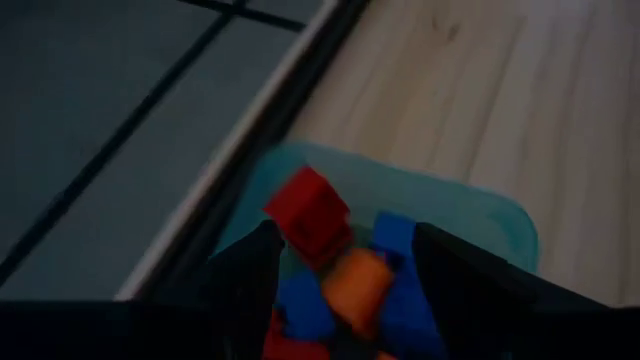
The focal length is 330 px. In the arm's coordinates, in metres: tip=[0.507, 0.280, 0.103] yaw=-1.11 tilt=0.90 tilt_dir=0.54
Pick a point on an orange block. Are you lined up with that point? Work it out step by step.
Orange block: pixel (355, 285)
Going straight down, the gripper lands at: (353, 281)
Offset right in the picture ≈ 0.001 m
Offset up in the picture ≈ -0.003 m
Picture right, in the arm's axes = (cos(yaw), sin(yaw)) = (cos(-1.11), sin(-1.11)) = (0.445, -0.896)
Picture up, in the arm's axes = (-sin(yaw), cos(yaw)) = (0.896, 0.445)
Move = offset right * picture right + offset up * picture up = 0.001 * (0.445, -0.896) + (-0.003) * (0.896, 0.445) = (-0.002, -0.002) m
Goal = tip + move = (0.507, 0.280) + (-0.002, -0.002) = (0.505, 0.278) m
Distance to move = sqrt((-0.002)^2 + (-0.002)^2) = 0.003 m
Lined up (within 0.02 m)? 0.003 < 0.02, so yes
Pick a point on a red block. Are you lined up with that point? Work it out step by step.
Red block: pixel (308, 210)
Going straight down, the gripper lands at: (353, 281)
Offset right in the picture ≈ -0.019 m
Offset up in the picture ≈ 0.025 m
Picture right, in the arm's axes = (cos(yaw), sin(yaw)) = (cos(-1.11), sin(-1.11)) = (0.445, -0.896)
Picture up, in the arm's axes = (-sin(yaw), cos(yaw)) = (0.896, 0.445)
Move = offset right * picture right + offset up * picture up = -0.019 * (0.445, -0.896) + 0.025 * (0.896, 0.445) = (0.014, 0.028) m
Goal = tip + move = (0.507, 0.280) + (0.014, 0.028) = (0.521, 0.308) m
Distance to move = sqrt(0.014^2 + 0.028^2) = 0.031 m
Lined up (within 0.02 m)? 0.031 >= 0.02, so no
